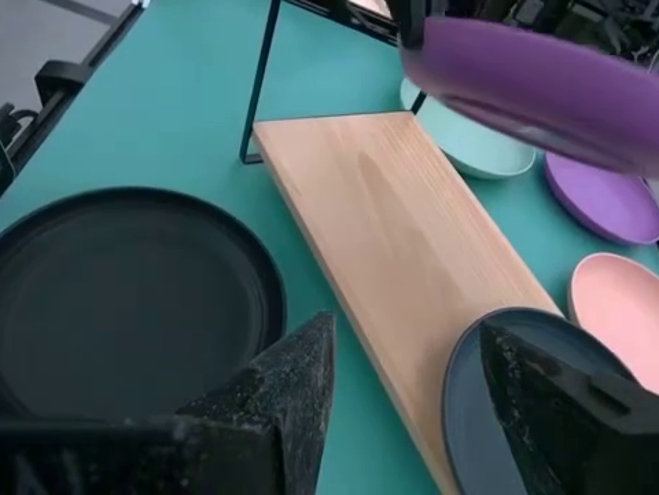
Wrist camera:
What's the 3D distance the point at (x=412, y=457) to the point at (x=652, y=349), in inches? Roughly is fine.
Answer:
13 in
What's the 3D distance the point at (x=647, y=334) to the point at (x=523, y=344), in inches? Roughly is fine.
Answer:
20 in
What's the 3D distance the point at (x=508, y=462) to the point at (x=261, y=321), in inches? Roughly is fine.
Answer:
8 in
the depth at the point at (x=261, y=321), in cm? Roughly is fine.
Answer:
33 cm
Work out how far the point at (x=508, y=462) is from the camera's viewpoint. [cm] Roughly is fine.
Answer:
28 cm
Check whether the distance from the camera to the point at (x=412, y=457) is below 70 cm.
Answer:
yep
